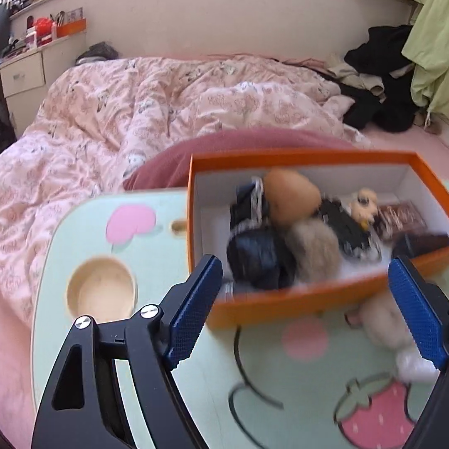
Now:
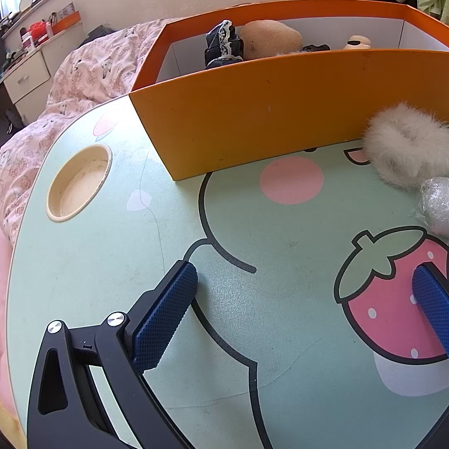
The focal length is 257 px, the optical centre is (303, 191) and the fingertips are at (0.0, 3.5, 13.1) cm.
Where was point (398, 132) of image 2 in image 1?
[388, 313]
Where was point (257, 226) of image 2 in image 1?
[282, 377]
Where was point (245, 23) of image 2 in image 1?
[269, 168]
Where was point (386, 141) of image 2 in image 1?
[377, 321]
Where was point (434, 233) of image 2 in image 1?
[400, 380]
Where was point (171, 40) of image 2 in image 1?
[197, 170]
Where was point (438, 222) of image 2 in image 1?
[404, 379]
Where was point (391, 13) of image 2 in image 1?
[397, 160]
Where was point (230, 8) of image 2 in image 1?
[260, 154]
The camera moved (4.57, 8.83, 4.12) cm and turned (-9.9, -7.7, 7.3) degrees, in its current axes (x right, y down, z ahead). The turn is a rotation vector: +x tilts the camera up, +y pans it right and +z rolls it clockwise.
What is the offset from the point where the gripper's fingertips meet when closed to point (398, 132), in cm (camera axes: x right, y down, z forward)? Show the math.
Same point in image 1: (388, 313)
Lens distortion: too large to triangulate
Depth by eye ≈ 13.5 cm
Right of the camera ≈ 5.4 cm
Down from the camera ≈ -3.3 cm
From the fingertips = (right, down, depth) - fingertips = (5.4, -3.3, 13.5) - (0.0, 3.5, 13.1) = (5.4, -6.8, 0.4) cm
Is that point where the fingertips would close? no
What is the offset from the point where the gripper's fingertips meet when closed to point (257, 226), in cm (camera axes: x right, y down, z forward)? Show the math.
Same point in image 1: (282, 377)
Lens distortion: too large to triangulate
Depth by eye ≈ 13.0 cm
Right of the camera = (x - centre x) · depth / focal length = (257 - 303) · 13.0 / 257 = -2.3 cm
Down from the camera = (y - centre y) · depth / focal length = (226 - 191) · 13.0 / 257 = 1.8 cm
From the fingertips = (right, down, depth) - fingertips = (-2.3, 1.8, 13.0) - (0.0, 3.5, 13.1) = (-2.3, -1.7, -0.1) cm
Is that point where the fingertips would close? maybe
